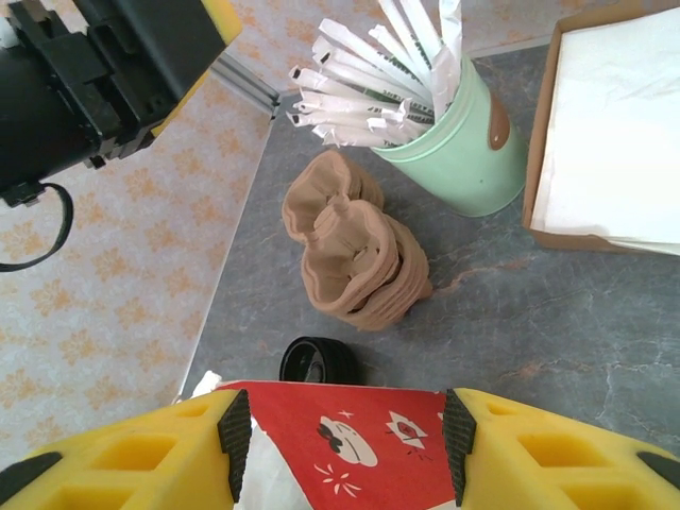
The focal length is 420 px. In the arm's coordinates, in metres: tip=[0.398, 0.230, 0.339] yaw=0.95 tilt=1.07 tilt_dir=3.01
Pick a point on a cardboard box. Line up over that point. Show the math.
Cardboard box: at (593, 243)
Going straight down, the gripper lands at: (617, 430)
Offset right in the image ≈ 0.022 m (as if seen from straight overhead; perspective puts the point's pixel left of the landing spot)
Offset up in the image ≈ 0.138 m
Image right, in the arm's axes = (cos(yaw), sin(yaw)) = (cos(0.95), sin(0.95)) = (0.582, 0.813)
Image up, in the arm's axes = (-sin(yaw), cos(yaw)) = (-0.813, 0.582)
Move = offset right × image right + offset up × image up = 0.022 × (0.582, 0.813) + 0.138 × (-0.813, 0.582) = (-0.099, 0.098) m
Target = tip + move = (0.398, 0.230) + (-0.099, 0.098) = (0.299, 0.328) m
Length of the move = √((-0.099)² + 0.098²) = 0.139 m
Lined up already (within 0.02 m)? 0.139 ≥ 0.02, so no
